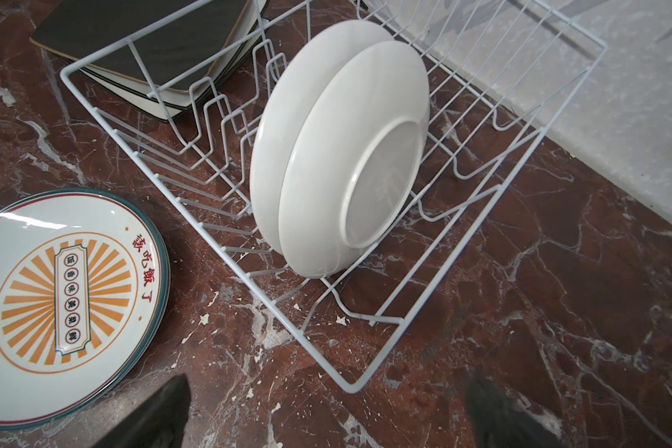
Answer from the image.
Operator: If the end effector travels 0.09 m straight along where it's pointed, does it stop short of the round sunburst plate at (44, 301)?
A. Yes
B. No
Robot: A
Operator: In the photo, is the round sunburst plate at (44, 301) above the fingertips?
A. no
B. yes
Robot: B
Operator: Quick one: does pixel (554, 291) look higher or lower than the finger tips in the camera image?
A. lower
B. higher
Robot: B
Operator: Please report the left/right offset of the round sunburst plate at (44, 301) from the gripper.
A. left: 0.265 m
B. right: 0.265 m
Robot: A
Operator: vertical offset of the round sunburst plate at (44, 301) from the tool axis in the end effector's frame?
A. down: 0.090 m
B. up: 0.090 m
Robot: A
